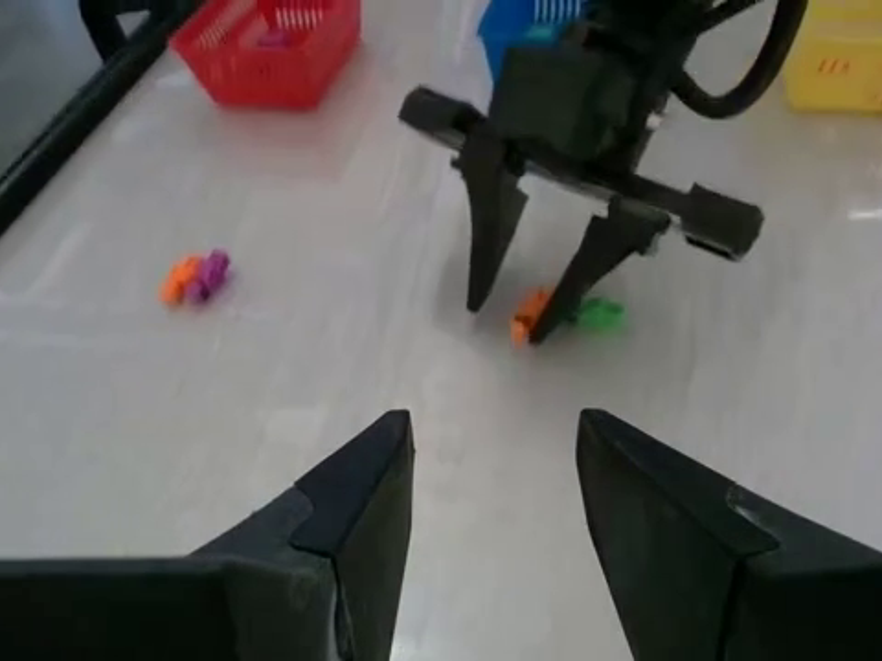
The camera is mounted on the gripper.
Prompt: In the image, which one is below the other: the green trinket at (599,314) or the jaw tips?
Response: the jaw tips

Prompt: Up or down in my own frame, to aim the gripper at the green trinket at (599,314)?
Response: down

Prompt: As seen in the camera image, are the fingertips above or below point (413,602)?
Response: above

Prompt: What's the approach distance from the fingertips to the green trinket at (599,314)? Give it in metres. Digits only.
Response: 0.213

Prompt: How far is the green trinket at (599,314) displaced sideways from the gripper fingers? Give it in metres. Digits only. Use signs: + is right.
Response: 0.077

